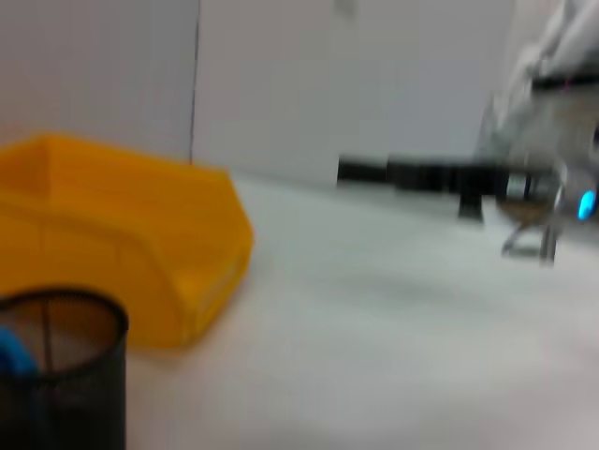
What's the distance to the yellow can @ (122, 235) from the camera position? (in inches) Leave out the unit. 15.7
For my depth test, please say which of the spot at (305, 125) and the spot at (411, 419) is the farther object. spot at (305, 125)
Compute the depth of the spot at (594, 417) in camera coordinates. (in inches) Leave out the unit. 17.8
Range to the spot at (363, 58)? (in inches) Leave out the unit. 28.8
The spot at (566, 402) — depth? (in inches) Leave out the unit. 18.3
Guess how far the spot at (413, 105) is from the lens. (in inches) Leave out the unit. 29.0
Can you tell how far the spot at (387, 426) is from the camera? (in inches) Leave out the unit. 16.3
